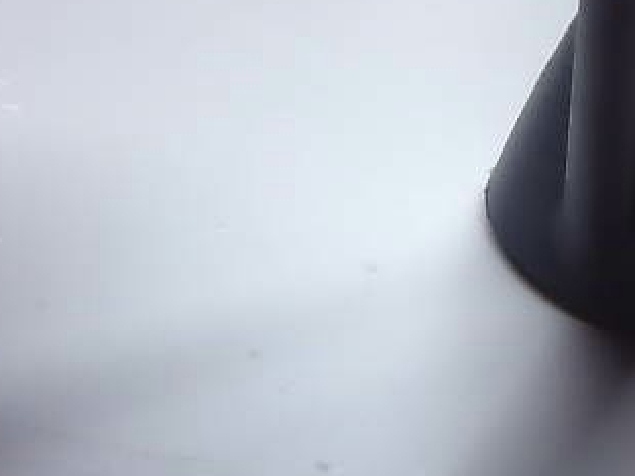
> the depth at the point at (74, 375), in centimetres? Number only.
28.6
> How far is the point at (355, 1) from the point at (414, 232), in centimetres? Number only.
22.9
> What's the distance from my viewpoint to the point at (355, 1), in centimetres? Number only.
56.1
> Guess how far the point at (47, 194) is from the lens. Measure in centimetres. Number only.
35.3
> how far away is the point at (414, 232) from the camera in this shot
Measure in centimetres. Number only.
38.1
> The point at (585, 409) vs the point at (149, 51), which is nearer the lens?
point at (585, 409)
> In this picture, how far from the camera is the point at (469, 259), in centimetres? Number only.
37.5
